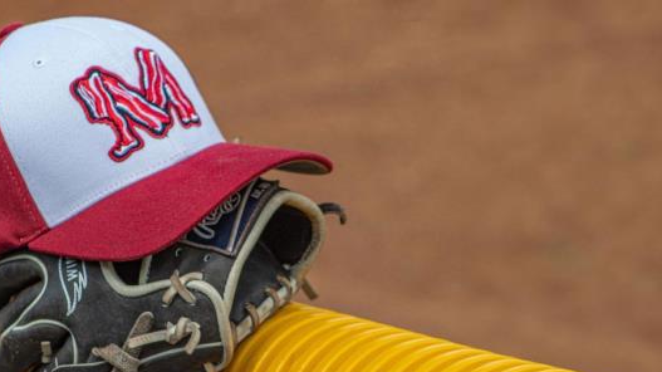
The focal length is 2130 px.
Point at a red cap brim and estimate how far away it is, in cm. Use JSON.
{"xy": [167, 204], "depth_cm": 131.7}
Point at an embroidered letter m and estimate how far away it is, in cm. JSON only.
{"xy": [135, 103], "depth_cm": 134.8}
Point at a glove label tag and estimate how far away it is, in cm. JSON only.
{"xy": [231, 219], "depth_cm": 132.7}
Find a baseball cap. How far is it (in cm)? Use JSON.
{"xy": [84, 146], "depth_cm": 133.3}
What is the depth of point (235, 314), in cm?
133.0
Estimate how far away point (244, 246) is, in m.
1.32
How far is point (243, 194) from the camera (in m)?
1.34
